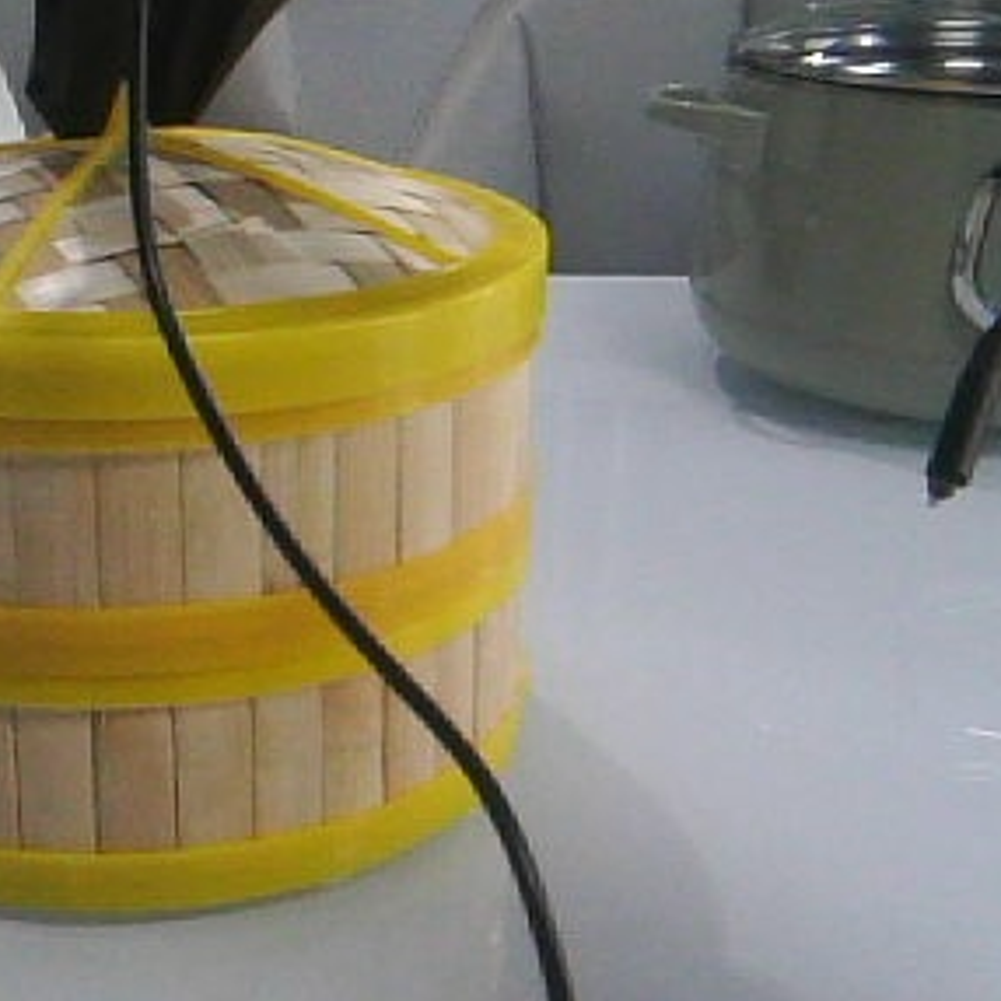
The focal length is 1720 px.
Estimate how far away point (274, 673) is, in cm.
38.5
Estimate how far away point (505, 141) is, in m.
1.07
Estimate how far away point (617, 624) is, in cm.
55.1
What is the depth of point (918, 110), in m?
0.65
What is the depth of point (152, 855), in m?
0.39
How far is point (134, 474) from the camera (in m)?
0.36
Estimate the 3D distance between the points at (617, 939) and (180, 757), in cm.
11.0
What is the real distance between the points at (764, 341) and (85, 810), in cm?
43.7
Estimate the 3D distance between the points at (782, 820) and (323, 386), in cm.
17.9
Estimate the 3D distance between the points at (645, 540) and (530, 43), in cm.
58.4
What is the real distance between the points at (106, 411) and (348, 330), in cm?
5.4
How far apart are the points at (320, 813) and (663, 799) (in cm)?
10.6
